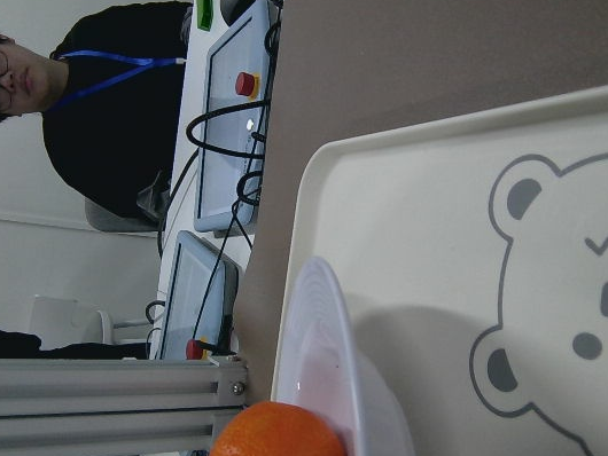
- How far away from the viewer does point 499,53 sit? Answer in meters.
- 0.233 m.
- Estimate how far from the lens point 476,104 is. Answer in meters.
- 0.242 m.
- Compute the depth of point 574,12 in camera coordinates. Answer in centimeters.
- 20.3 cm.
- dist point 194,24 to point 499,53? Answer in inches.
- 39.1 in.
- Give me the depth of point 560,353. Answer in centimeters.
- 18.7 cm.
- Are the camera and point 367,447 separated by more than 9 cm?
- Yes.
